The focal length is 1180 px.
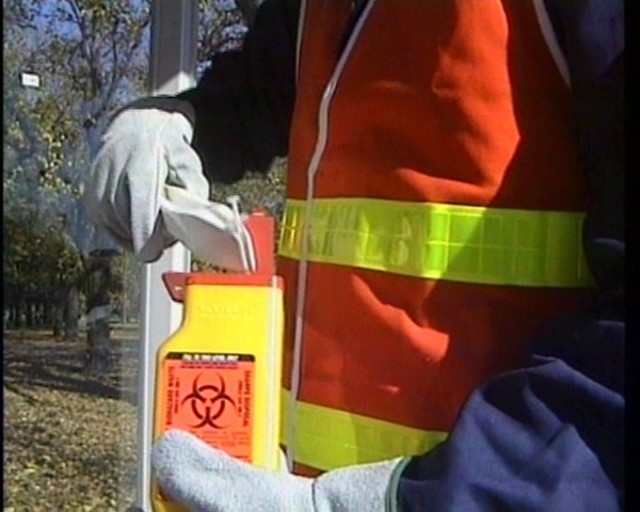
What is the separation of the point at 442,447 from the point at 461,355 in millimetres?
80

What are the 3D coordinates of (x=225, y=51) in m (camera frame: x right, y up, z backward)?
(-0.08, 0.17, -0.97)

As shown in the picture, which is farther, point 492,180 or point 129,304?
point 129,304

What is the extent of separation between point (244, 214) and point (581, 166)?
9.9 inches

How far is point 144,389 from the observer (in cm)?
95

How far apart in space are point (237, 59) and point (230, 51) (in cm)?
2

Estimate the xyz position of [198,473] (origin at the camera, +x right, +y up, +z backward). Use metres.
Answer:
(-0.07, -0.13, -0.69)

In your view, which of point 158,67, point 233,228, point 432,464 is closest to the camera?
point 432,464

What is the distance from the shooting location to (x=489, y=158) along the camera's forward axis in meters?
0.73

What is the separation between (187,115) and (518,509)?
0.42 meters

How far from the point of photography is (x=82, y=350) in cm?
97

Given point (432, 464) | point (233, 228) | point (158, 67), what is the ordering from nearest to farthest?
point (432, 464) → point (233, 228) → point (158, 67)

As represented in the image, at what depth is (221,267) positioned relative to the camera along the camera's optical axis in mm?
788

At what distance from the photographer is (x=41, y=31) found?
0.85 meters

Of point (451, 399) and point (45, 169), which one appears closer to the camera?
point (451, 399)

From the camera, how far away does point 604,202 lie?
2.17 ft

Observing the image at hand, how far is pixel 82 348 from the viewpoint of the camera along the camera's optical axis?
38.2 inches

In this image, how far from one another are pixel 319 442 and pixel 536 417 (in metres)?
0.19

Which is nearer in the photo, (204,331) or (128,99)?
(204,331)

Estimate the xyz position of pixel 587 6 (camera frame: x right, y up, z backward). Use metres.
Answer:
(0.15, 0.14, -0.67)

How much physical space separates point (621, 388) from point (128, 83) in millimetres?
512

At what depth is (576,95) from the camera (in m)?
0.69

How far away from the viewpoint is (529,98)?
2.37 feet
